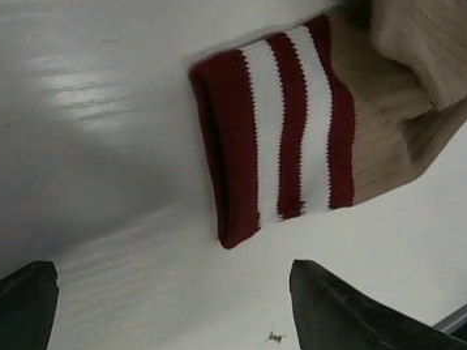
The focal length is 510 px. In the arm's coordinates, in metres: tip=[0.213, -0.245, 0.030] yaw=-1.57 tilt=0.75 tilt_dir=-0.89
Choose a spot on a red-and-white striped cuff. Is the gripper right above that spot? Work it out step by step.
Red-and-white striped cuff: pixel (275, 107)
Where the gripper would land: (134, 240)
Gap right in the image ≈ 0.053 m
Gap up in the image ≈ 0.036 m
Image right, in the arm's axes = (cos(yaw), sin(yaw)) = (cos(-1.57), sin(-1.57)) = (0.001, -1.000)
Image up, in the arm's axes = (-sin(yaw), cos(yaw)) = (1.000, 0.001)
Move = gap right × image right + gap up × image up = 0.053 × (0.001, -1.000) + 0.036 × (1.000, 0.001) = (0.036, -0.053) m
New position = tip + move = (0.213, -0.245) + (0.036, -0.053) = (0.249, -0.298) m
Distance to move = √(0.036² + (-0.053)²) = 0.064 m
Lined up (within 0.02 m)? 0.064 ≥ 0.02, so no
